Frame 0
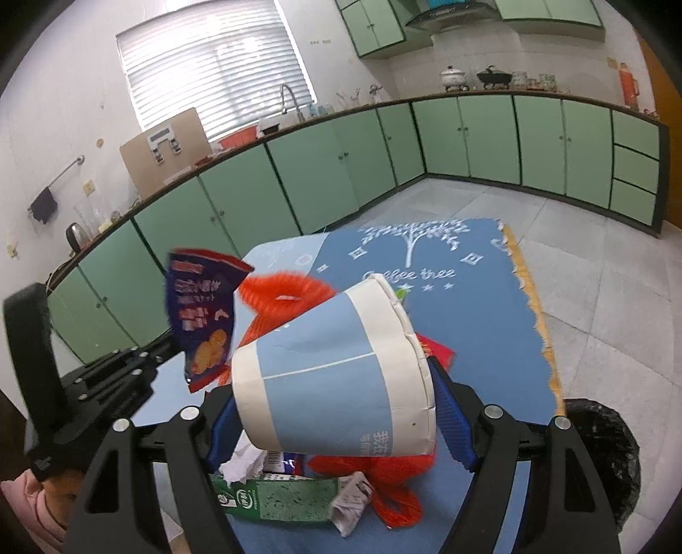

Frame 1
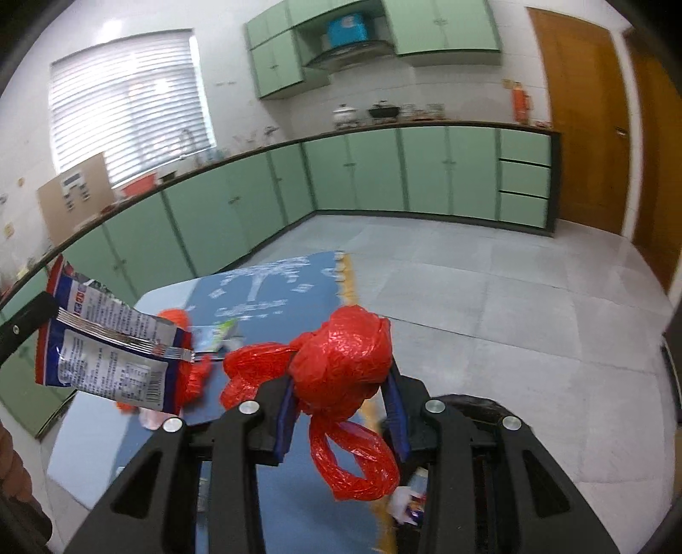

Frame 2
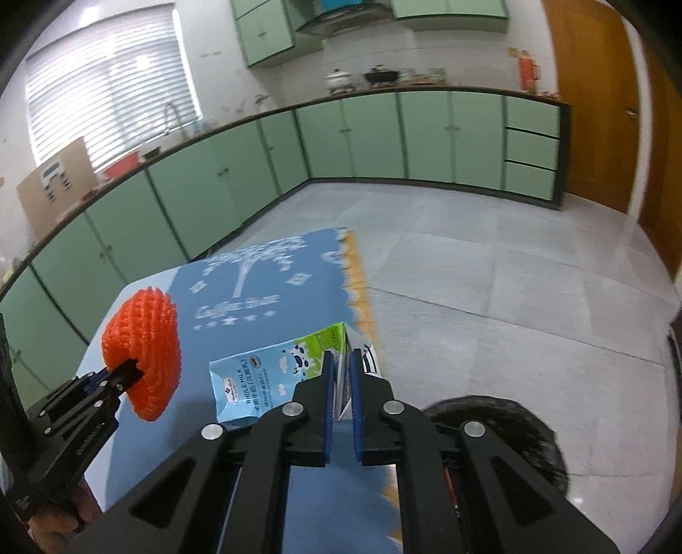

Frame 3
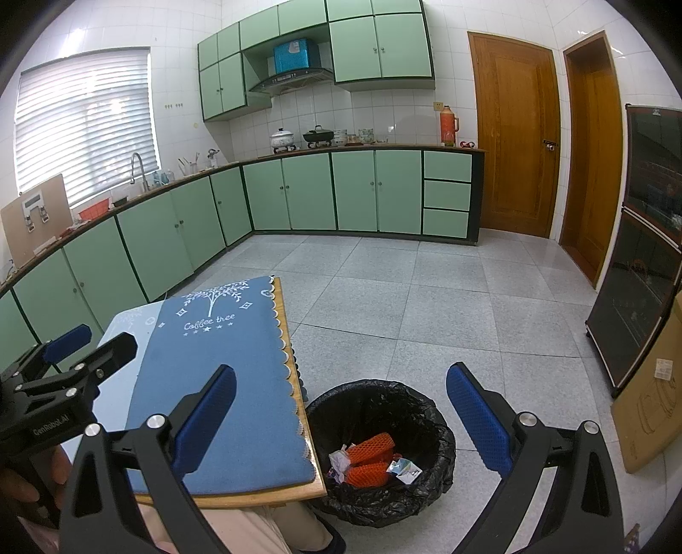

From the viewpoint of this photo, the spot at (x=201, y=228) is 1883 mm away.
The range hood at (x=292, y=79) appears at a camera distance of 1678 mm.
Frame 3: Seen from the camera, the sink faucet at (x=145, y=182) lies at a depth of 1595 mm.
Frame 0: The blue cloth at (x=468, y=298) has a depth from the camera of 287 mm.
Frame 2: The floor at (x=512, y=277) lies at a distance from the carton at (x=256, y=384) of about 1137 mm.
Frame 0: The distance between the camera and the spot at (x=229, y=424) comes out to 76 mm.
